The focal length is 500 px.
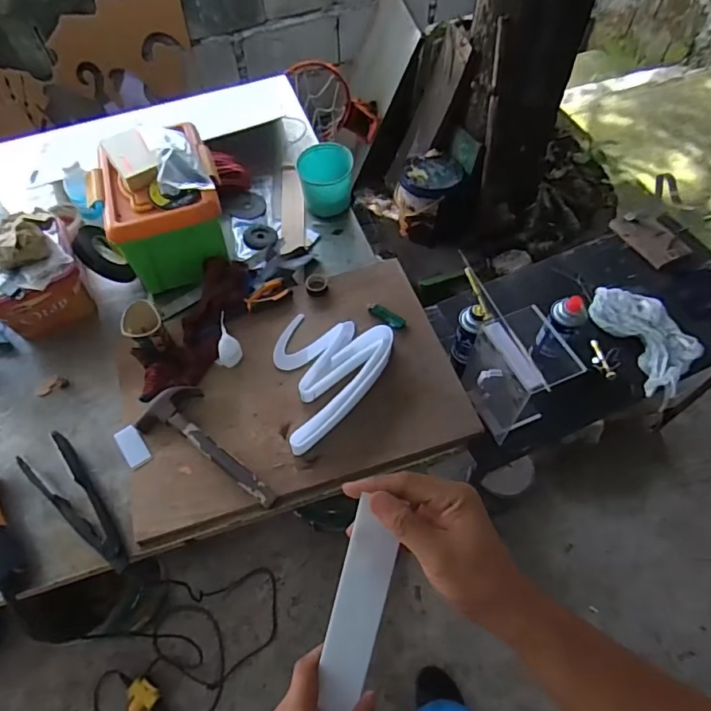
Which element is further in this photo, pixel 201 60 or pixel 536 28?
pixel 201 60

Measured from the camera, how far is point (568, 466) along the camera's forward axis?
143.8cm

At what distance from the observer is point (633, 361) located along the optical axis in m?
1.111

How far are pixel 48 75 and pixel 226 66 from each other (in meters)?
0.640

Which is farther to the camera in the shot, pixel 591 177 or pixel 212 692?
pixel 591 177

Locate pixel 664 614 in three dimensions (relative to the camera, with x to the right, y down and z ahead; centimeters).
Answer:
(81.5, 68.6, 132.7)

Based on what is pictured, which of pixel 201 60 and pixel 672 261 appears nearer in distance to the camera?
pixel 672 261

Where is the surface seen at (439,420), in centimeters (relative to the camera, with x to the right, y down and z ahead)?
(14.3, 11.4, 86.3)

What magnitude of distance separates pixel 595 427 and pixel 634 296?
53.9 cm

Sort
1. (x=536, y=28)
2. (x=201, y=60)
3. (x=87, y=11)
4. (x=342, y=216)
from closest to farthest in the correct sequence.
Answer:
(x=342, y=216) → (x=536, y=28) → (x=87, y=11) → (x=201, y=60)

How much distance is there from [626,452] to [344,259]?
1040 mm

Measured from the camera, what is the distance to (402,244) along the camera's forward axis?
1.910 meters

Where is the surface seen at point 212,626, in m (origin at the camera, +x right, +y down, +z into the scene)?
(-0.401, 0.762, 1.347)

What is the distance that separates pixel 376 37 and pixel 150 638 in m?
2.199

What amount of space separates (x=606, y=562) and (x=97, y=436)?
1338 millimetres

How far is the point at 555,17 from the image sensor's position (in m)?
1.478

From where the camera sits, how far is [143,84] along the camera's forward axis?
1.930 m

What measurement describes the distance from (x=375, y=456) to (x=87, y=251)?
692 millimetres

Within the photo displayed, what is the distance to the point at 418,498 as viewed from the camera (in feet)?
1.250

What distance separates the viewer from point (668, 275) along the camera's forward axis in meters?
1.264

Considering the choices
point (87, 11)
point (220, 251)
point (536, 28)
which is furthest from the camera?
point (87, 11)

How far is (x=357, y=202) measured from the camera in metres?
2.034

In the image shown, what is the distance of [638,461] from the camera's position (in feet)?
4.987
